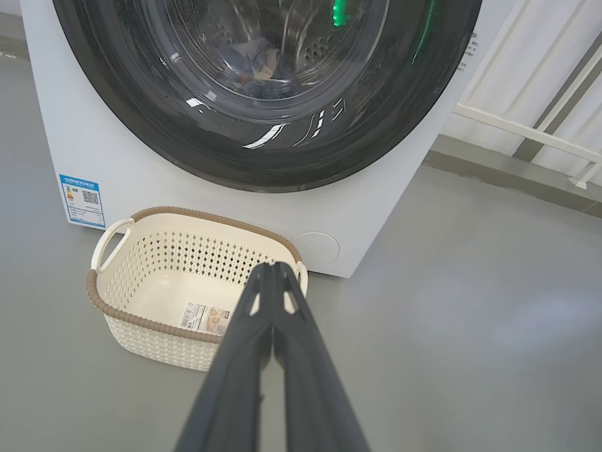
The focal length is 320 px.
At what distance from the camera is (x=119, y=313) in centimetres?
35.3

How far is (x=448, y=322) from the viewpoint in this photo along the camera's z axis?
0.67 m

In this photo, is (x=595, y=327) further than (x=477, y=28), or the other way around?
(x=595, y=327)

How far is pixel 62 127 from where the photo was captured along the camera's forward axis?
1.405 feet

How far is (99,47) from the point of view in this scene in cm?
33.4

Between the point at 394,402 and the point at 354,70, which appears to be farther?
the point at 394,402

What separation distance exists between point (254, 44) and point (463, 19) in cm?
24.7

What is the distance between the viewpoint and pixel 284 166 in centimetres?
43.3

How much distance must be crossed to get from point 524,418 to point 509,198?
962mm

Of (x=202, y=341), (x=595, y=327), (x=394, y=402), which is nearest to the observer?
(x=202, y=341)

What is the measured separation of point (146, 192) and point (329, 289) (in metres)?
0.39

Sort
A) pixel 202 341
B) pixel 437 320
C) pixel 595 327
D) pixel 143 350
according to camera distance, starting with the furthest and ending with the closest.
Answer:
pixel 595 327 > pixel 437 320 > pixel 143 350 > pixel 202 341

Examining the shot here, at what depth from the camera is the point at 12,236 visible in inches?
20.36

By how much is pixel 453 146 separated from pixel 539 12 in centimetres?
52.1

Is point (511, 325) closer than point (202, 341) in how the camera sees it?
No

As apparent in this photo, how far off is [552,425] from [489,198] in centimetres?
84.9

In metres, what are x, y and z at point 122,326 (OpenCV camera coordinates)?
(-0.221, 0.125, 0.378)

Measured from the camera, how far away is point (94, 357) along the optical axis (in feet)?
1.40

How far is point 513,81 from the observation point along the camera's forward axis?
3.926ft

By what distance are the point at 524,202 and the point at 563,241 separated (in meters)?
0.24

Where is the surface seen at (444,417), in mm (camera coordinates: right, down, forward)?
(224, 302, 513)

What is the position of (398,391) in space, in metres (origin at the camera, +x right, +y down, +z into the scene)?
(0.156, 0.266, 0.525)

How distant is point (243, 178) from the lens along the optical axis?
44.4cm
